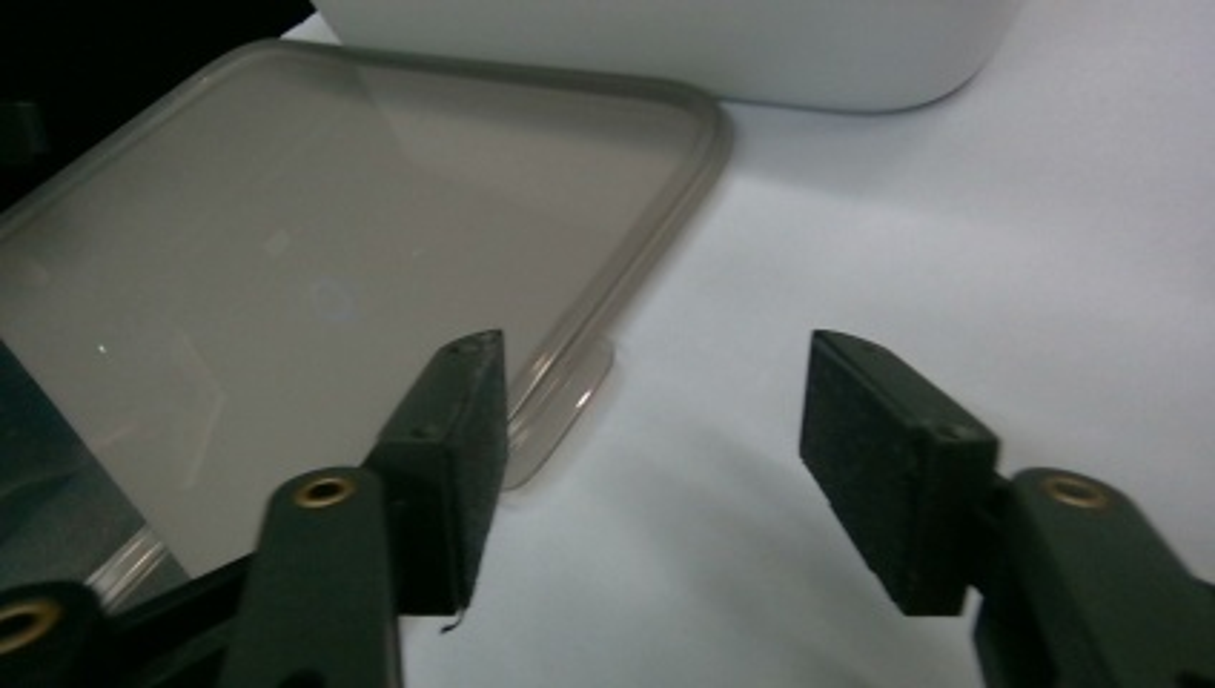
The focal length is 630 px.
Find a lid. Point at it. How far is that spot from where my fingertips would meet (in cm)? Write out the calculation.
Where the fingertips would meet: at (654, 380), depth ~ 11.2 cm
Lid: at (348, 207), depth ~ 22.2 cm
Forward = object depth - fingertip depth = 22.2 - 11.2 = 11.0 cm
Right of the fingertips ~ -10.1 cm
Down from the fingertips ~ -5.5 cm
Straight-line distance = sqrt(forward**2 + right**2 + down**2) = sqrt(11.0**2 + (-10.1)**2 + (-5.5)**2) = 15.9 cm
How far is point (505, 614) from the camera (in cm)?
12.2
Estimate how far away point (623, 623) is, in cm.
11.5
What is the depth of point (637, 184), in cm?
18.3
